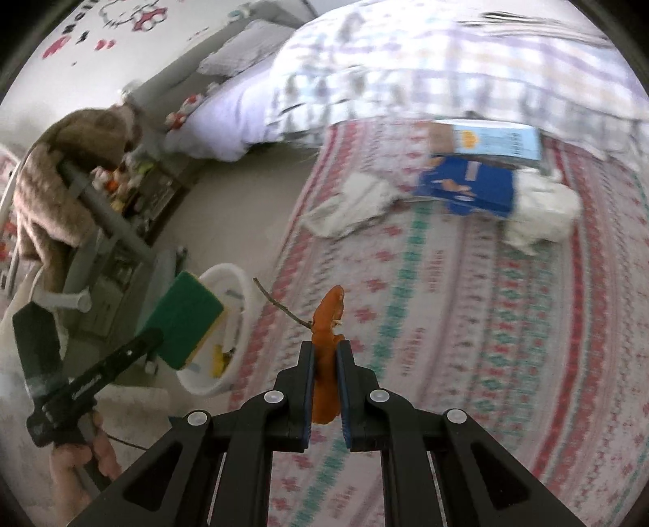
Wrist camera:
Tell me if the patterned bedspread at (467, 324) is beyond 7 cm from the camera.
yes
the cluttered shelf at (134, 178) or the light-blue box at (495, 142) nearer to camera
the light-blue box
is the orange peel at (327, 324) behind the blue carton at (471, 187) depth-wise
no
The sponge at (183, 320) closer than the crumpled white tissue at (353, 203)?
yes
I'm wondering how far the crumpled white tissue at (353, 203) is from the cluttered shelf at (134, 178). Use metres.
roughly 1.550 m
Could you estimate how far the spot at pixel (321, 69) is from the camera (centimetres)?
roughly 28.4 cm
